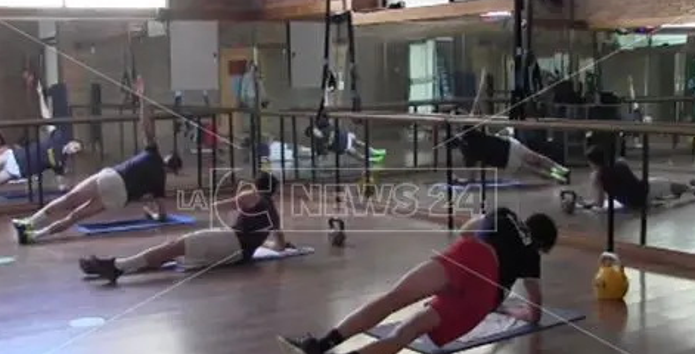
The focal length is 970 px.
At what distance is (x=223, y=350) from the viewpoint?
13.2ft

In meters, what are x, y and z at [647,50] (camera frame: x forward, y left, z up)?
(6.64, -2.03, 0.85)

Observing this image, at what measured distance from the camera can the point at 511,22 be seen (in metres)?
7.66

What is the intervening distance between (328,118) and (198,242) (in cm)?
263

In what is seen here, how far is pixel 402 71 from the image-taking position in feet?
30.4

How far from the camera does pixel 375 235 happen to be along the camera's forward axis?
6.78 metres

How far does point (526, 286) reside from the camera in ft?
13.9

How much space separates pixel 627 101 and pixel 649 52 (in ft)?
1.18

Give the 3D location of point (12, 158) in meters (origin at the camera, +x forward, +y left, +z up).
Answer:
(8.69, 3.00, 0.17)

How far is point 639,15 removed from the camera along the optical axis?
6.59 meters

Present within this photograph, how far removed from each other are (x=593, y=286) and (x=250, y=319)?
1750mm

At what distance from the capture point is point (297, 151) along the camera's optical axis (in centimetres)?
936

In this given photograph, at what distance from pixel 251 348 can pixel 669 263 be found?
2800 millimetres

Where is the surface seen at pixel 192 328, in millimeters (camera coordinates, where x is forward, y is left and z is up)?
(4368, 699, -682)

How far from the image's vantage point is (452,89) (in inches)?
349

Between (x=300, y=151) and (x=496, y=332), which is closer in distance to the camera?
(x=496, y=332)

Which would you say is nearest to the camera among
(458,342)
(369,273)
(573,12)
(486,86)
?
(458,342)

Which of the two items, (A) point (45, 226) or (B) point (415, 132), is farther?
(B) point (415, 132)

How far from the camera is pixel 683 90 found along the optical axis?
630 centimetres

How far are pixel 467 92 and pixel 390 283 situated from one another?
12.1 feet

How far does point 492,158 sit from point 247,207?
224 centimetres

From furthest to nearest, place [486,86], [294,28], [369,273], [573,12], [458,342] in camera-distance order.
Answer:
[294,28] > [486,86] > [573,12] > [369,273] > [458,342]

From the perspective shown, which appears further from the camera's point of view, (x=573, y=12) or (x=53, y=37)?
(x=53, y=37)
